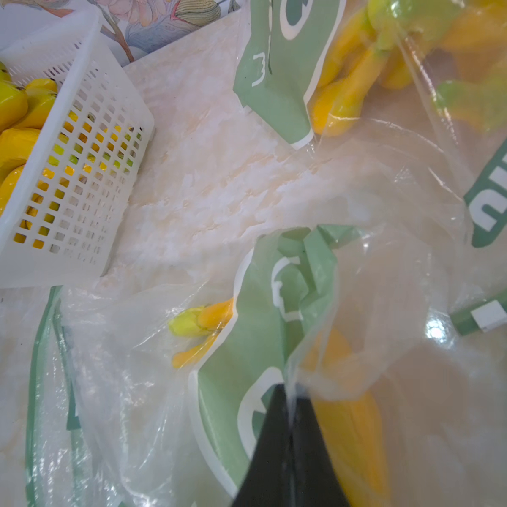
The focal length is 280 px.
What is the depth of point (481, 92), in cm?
12.9
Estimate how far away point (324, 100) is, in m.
0.18
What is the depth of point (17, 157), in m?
0.29
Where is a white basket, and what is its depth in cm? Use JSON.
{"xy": [58, 252], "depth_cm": 24.6}
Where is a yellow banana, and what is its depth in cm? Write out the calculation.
Pixel: (41, 97)
Endpoints: (28, 127), (42, 88)
Size in the image = sqrt((42 - 28)**2 + (127 - 88)**2) = 41 px
Real size ~ 4.0 cm
Depth = focal length * real size / size in the image = 280 * 4.0 / 41 = 27.3 cm
